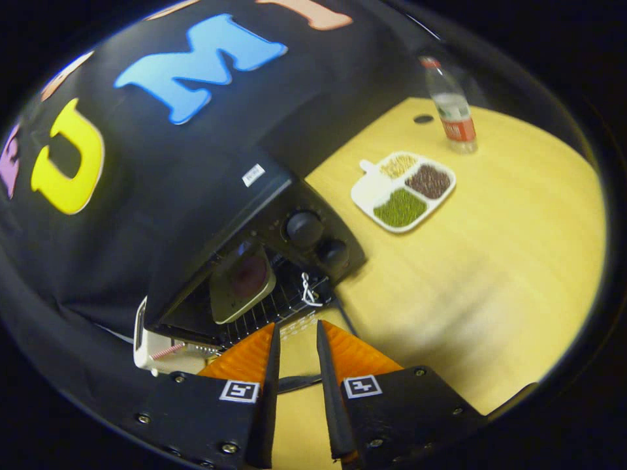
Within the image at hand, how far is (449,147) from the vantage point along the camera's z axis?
33.1cm

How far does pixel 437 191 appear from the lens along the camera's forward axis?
0.293m

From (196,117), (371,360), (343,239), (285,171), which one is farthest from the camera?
(196,117)

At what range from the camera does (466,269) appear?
21.6cm

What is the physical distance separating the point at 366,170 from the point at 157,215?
0.499 meters

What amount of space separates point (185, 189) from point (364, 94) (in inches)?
22.61

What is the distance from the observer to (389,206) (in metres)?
0.332

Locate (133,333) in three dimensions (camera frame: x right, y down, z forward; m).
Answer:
(-0.511, 0.327, 0.372)

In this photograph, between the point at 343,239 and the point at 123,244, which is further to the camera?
the point at 123,244

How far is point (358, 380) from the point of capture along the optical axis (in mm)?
66

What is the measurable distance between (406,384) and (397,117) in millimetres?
666

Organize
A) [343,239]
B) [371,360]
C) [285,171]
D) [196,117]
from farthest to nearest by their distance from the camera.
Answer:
[196,117] > [343,239] > [285,171] > [371,360]

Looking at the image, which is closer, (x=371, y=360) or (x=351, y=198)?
(x=371, y=360)

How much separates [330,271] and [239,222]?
0.145 meters

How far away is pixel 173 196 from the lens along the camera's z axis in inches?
16.94

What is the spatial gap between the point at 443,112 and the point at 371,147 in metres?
0.238

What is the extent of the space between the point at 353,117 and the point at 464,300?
0.552 metres

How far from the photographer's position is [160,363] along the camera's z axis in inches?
10.44

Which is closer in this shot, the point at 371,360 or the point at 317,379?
the point at 371,360

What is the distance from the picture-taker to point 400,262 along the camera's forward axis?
0.922ft

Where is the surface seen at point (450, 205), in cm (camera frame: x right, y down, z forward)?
(21.6, -5.2, 27.6)

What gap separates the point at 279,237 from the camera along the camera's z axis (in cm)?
21.7

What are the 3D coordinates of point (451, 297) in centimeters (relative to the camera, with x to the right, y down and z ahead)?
(17.3, 8.4, 20.9)
